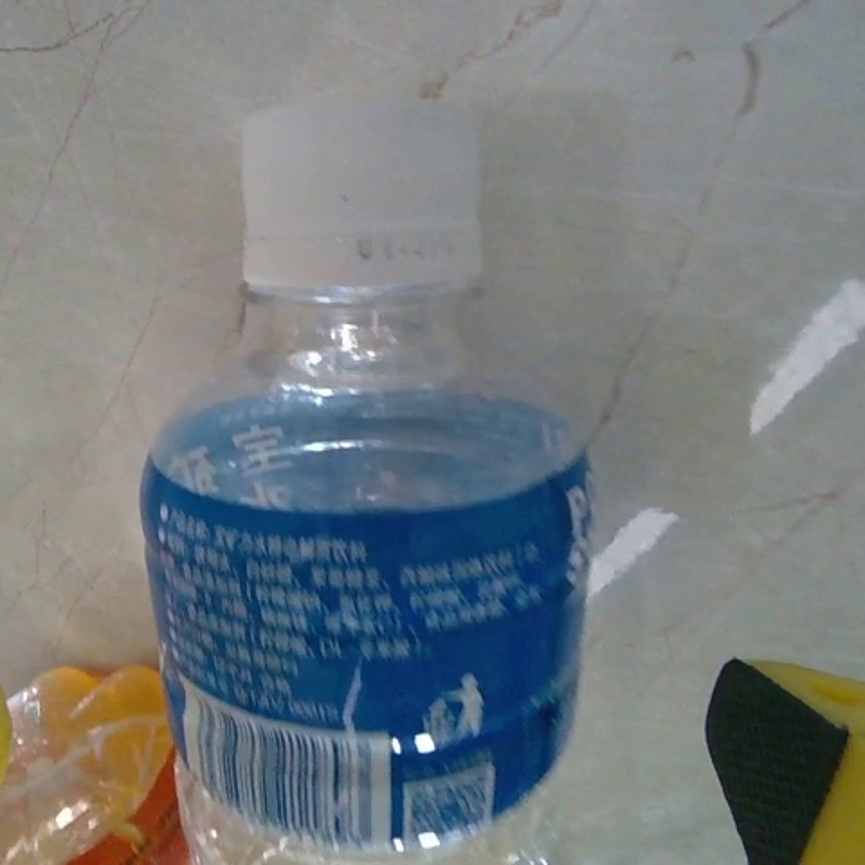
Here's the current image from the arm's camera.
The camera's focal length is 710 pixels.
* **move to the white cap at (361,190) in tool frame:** 0.1 centimetres right, 5.7 centimetres up, 5.8 centimetres forward
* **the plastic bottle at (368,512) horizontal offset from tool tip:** 0.1 centimetres right
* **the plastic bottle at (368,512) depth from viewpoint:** 7.7 centimetres
